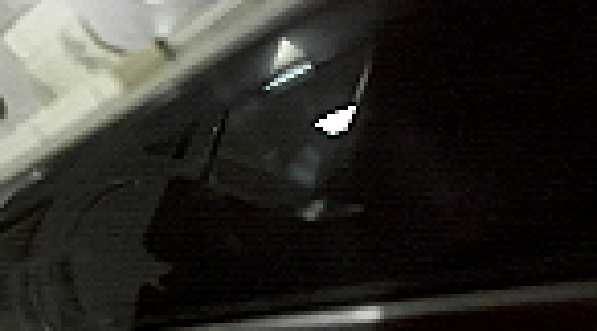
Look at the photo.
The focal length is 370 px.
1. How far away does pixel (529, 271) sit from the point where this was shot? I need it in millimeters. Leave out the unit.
76
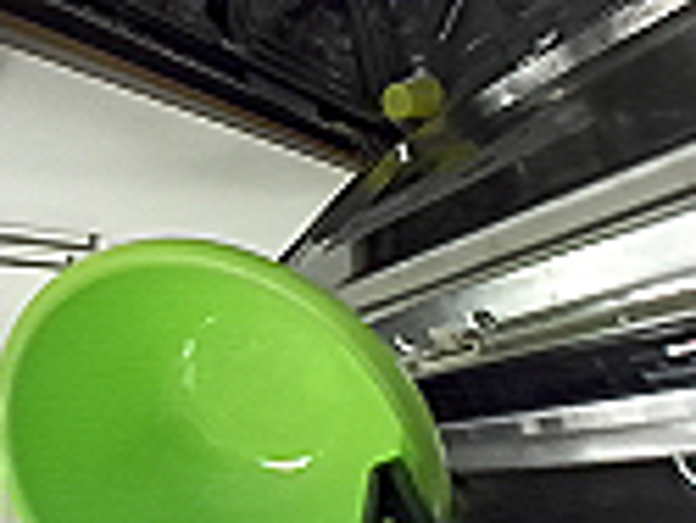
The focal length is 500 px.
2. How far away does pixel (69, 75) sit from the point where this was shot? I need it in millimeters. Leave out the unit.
489
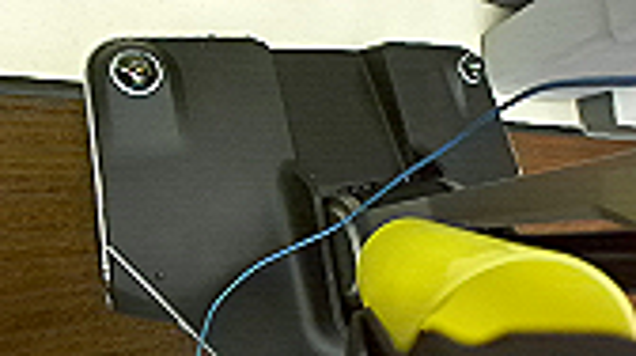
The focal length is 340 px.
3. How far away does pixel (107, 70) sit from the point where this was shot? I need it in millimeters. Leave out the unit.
385
